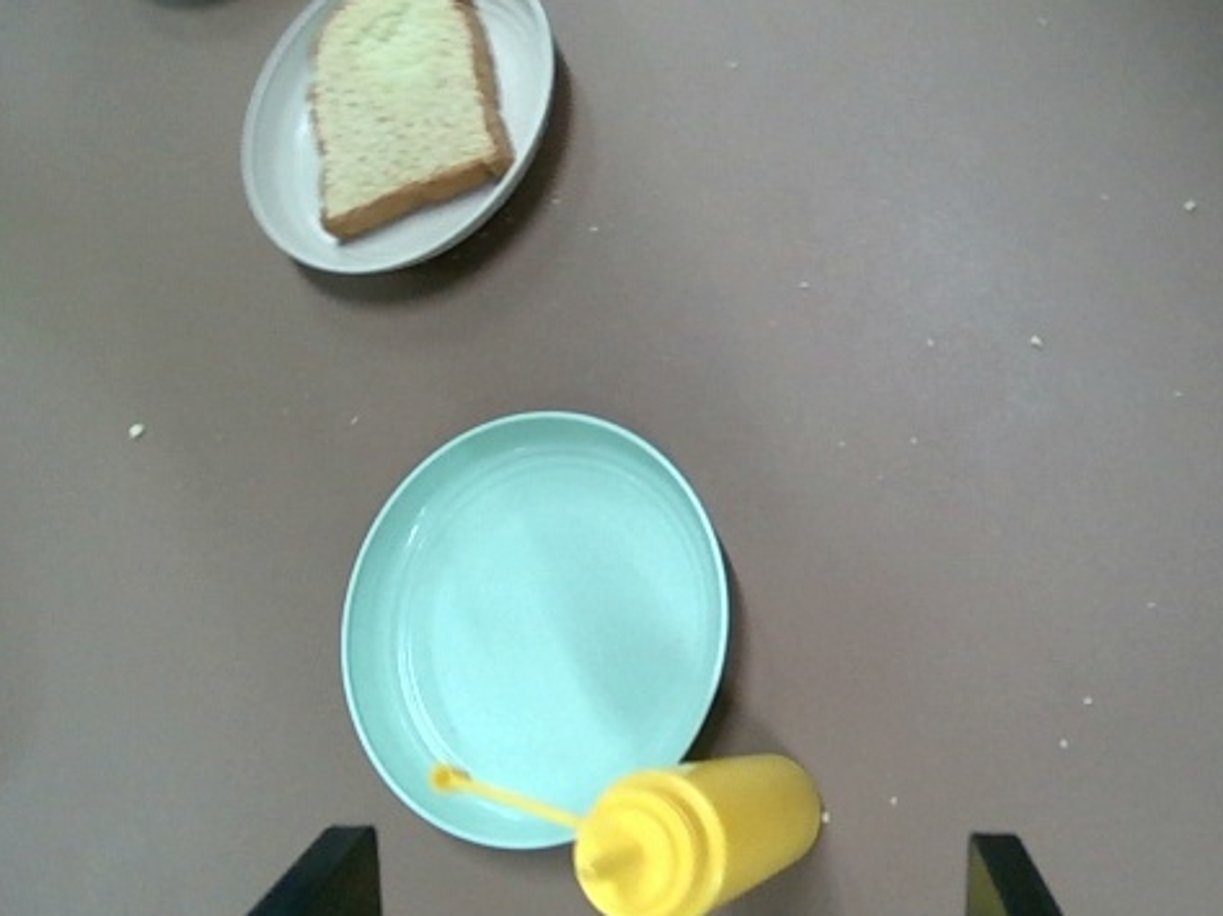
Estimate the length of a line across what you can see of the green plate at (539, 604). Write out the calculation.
Physical span: about 19.5 cm
Edge pixels: (366, 746), (698, 503)
Span in pixels = sqrt((698 - 366)^2 + (746 - 503)^2) = 411 px
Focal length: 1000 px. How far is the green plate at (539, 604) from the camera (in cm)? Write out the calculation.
Distance from the camera = focal length * physical span / span in pixels = 1000 * 19.5 / 411 = 47.4 cm
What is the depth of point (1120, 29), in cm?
45.7
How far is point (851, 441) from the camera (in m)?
0.453
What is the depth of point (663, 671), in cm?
45.0
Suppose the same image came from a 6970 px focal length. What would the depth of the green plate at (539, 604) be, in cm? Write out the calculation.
Distance from the camera = focal length * physical span / span in pixels = 6970 * 19.5 / 411 = 330.7 cm
